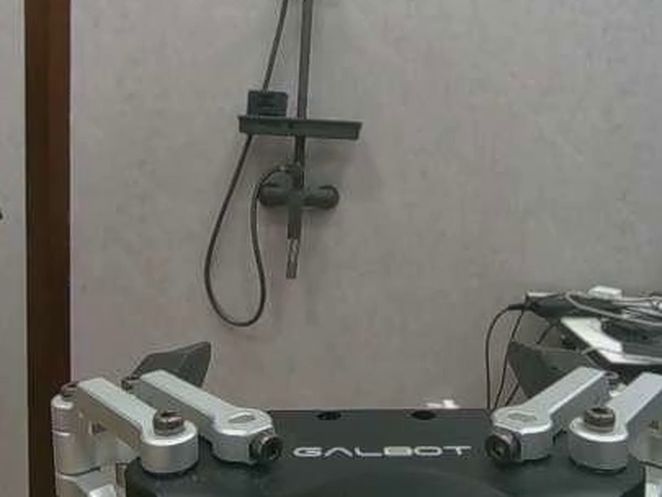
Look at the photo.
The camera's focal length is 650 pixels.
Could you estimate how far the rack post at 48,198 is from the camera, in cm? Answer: 76.6 cm.
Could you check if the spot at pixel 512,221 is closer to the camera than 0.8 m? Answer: No.
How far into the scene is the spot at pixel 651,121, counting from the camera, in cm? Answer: 153.3 cm.
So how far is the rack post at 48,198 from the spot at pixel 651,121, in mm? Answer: 1373 mm.
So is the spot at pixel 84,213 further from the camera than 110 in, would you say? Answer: No.
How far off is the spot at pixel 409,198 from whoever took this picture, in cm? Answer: 157.0 cm.
